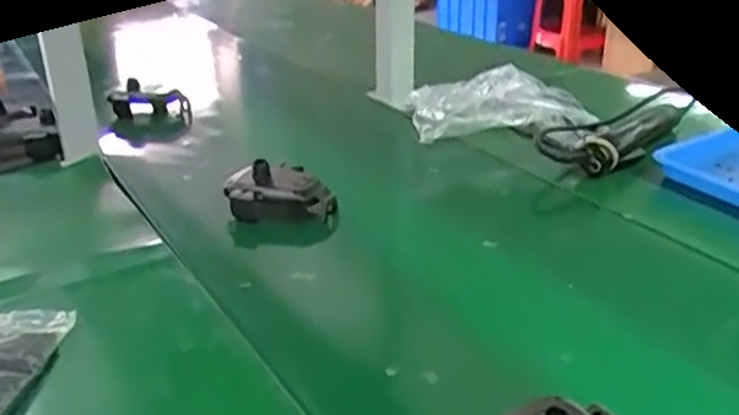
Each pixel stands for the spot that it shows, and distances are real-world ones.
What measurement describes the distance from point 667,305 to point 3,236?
0.658 meters

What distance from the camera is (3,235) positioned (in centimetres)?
77.8

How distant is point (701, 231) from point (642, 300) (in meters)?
0.148

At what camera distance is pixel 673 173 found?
782 mm

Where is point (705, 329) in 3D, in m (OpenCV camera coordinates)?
(0.249, 0.091, 0.545)

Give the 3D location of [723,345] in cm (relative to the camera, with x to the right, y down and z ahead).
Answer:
(25.5, 10.0, 52.9)

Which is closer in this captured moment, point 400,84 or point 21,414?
point 21,414

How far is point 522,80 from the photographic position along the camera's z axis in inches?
37.85

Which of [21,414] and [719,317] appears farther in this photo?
[719,317]

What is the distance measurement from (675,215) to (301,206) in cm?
37.5

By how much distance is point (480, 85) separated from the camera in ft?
3.106

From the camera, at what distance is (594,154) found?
800mm

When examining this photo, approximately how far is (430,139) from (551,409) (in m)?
0.547

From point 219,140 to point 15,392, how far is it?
642mm

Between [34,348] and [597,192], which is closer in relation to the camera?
[34,348]

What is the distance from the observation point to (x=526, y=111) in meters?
0.933

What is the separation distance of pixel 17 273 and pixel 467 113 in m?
0.557

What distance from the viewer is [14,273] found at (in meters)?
0.621

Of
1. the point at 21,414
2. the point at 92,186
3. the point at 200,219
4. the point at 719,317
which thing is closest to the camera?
the point at 21,414

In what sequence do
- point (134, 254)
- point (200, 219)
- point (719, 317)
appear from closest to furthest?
1. point (719, 317)
2. point (134, 254)
3. point (200, 219)

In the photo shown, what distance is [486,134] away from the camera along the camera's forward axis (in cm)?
94.0

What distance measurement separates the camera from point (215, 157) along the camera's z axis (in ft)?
3.719

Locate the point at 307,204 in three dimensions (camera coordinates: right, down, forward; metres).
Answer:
(-0.064, -0.003, 0.754)
